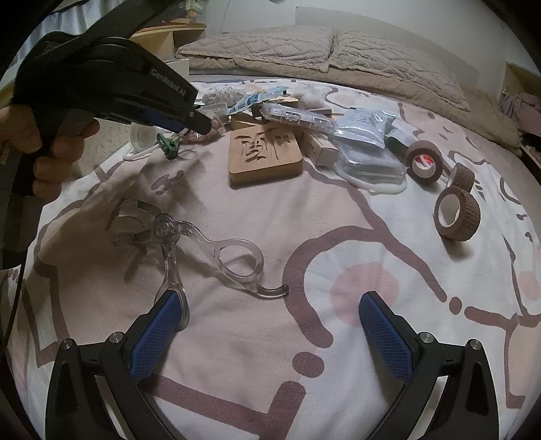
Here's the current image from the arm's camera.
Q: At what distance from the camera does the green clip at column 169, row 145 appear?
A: 0.195 metres
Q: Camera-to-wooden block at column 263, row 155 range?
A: 0.169 metres
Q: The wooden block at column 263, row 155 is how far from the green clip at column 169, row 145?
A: 0.113 metres
